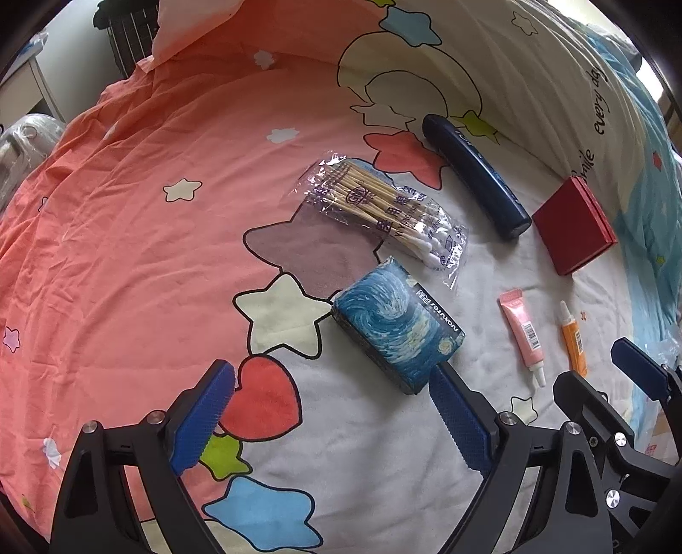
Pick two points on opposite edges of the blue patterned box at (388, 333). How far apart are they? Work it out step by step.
Real size ≈ 4.6 cm
Edges: (367, 354), (429, 295)
Size in pixels = √((429 - 367)² + (354 - 295)²) = 86 px
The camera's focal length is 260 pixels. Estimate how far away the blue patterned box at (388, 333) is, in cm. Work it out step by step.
Depth = focal length · real size / size in pixels = 260 · 4.6 / 86 = 13.9 cm
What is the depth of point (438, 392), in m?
0.10
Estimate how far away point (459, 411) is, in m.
0.08
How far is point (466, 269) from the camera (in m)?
0.17
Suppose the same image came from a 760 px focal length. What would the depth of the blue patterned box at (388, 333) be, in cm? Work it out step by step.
Depth = focal length · real size / size in pixels = 760 · 4.6 / 86 = 40.7 cm
